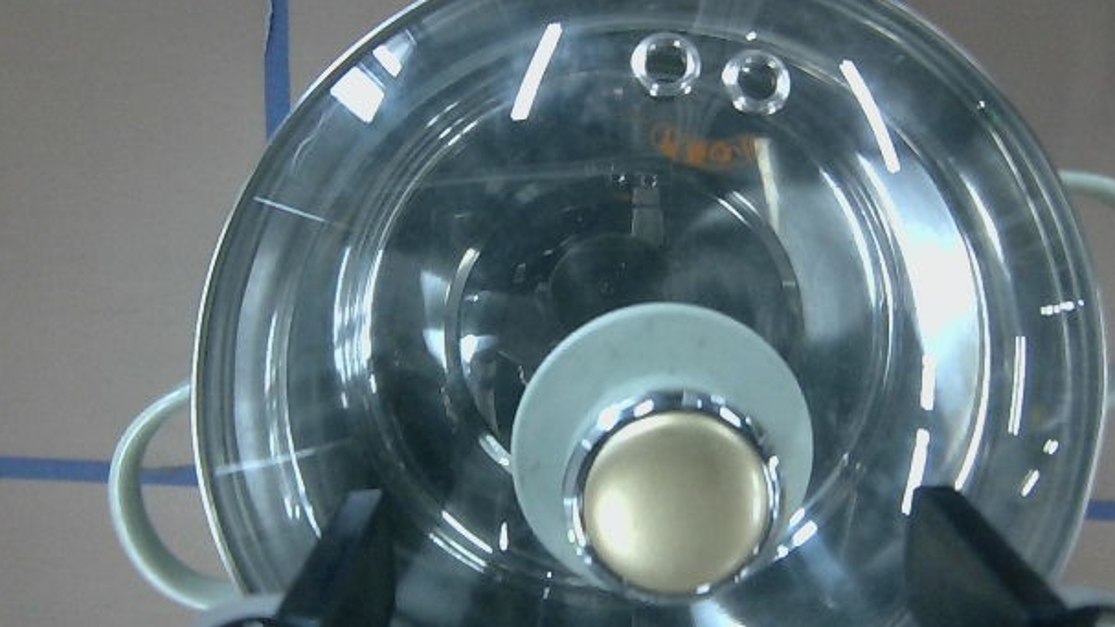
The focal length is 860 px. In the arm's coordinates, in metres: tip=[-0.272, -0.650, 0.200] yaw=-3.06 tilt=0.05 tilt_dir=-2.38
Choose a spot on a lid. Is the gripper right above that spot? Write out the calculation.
Lid: at (836, 250)
Going straight down, the gripper lands at: (643, 497)
Error right in the image ~ 0.075 m
Error up in the image ~ 0.033 m
Image right, in the arm's axes = (cos(yaw), sin(yaw)) = (cos(-3.06), sin(-3.06)) = (-0.997, -0.082)
Image up, in the arm's axes = (-sin(yaw), cos(yaw)) = (0.082, -0.997)
Move = error right * image right + error up * image up = 0.075 * (-0.997, -0.082) + 0.033 * (0.082, -0.997) = (-0.072, -0.039) m
New position = tip + move = (-0.272, -0.650) + (-0.072, -0.039) = (-0.344, -0.689) m
Length of the move = sqrt((-0.072)**2 + (-0.039)**2) = 0.082 m
Lined up (within 0.02 m)? 0.082 >= 0.02, so no
